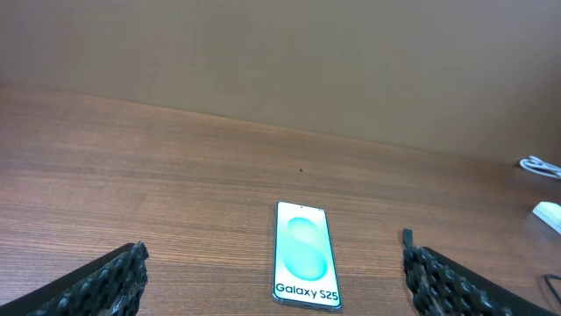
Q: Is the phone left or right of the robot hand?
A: right
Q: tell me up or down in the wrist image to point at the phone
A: down
